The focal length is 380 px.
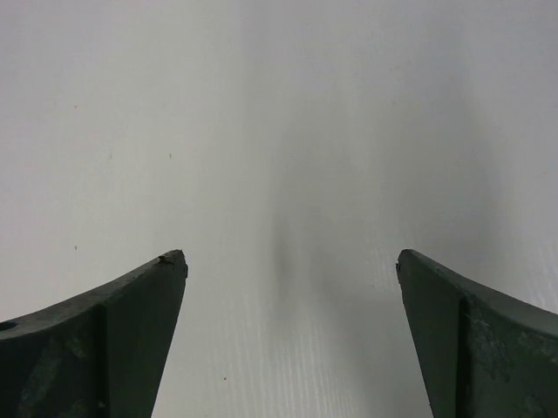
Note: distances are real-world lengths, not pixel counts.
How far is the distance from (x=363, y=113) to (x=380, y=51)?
47 millimetres

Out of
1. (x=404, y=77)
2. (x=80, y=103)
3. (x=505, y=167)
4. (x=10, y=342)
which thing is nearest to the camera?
(x=10, y=342)

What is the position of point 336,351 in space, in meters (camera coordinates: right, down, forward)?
(0.036, 0.090, 0.237)

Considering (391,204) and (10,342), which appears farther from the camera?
(391,204)

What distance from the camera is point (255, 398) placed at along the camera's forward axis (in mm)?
250

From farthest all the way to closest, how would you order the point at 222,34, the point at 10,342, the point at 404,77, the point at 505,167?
1. the point at 222,34
2. the point at 404,77
3. the point at 505,167
4. the point at 10,342

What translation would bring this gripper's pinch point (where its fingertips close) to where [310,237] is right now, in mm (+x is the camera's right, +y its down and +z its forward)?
(17, -1, 106)

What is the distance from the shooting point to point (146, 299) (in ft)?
0.37

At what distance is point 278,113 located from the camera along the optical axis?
11.07 inches

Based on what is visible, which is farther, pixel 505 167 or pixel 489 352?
pixel 505 167

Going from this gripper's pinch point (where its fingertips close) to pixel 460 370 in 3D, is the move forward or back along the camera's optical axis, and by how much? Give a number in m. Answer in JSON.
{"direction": "back", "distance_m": 0.056}

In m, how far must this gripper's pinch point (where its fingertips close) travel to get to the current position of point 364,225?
0.11

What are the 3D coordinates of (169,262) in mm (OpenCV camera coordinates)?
(-39, 19, 135)

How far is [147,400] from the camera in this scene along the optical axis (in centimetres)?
11.5

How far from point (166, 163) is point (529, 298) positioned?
27.0 cm

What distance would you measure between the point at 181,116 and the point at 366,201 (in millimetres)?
168

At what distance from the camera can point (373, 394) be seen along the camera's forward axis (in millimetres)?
224

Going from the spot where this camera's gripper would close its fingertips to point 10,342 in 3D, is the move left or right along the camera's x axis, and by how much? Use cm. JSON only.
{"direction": "left", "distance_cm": 4.9}

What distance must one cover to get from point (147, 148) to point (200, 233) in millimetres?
92

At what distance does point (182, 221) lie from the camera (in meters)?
0.29

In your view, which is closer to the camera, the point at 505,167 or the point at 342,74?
the point at 505,167

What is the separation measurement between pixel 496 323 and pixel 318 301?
0.17 m

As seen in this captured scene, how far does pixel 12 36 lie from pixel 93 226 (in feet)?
0.84

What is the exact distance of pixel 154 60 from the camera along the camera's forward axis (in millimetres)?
335

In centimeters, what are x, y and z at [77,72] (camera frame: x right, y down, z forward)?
(-19.4, -13.1, 36.8)

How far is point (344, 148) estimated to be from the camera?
0.847 ft

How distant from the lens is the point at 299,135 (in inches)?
10.71
